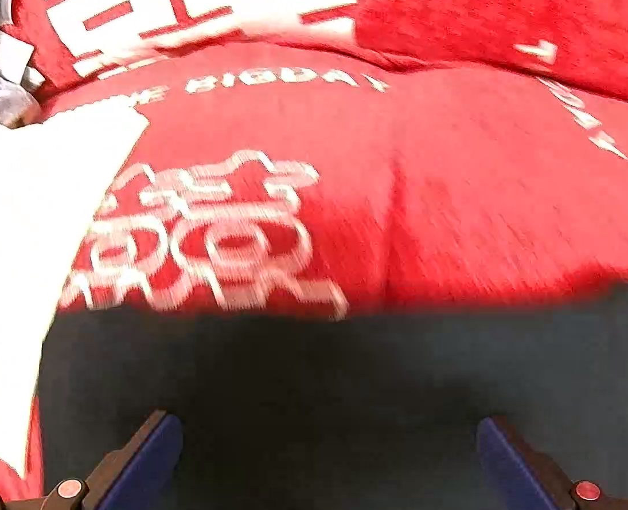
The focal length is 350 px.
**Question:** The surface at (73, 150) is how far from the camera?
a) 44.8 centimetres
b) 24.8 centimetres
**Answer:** b) 24.8 centimetres

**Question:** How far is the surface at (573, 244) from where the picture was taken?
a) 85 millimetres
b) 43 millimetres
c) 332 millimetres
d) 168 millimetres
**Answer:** d) 168 millimetres

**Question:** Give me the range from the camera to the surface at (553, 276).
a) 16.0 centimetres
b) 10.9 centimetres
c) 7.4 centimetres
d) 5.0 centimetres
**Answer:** a) 16.0 centimetres

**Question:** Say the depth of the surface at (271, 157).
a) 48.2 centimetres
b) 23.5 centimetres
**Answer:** b) 23.5 centimetres

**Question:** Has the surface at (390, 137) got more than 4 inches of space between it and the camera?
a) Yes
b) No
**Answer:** a) Yes

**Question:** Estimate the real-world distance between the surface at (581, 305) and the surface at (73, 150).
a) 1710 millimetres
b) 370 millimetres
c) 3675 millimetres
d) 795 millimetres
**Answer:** b) 370 millimetres

